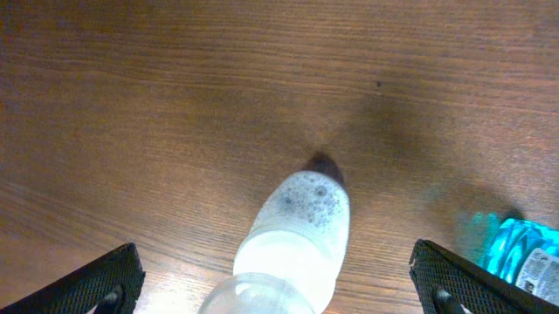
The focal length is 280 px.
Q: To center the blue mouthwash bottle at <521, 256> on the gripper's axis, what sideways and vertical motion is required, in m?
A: Move 0.151 meters right and 0.061 meters down.
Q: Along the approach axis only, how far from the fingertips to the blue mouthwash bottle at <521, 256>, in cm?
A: 6.0 centimeters.
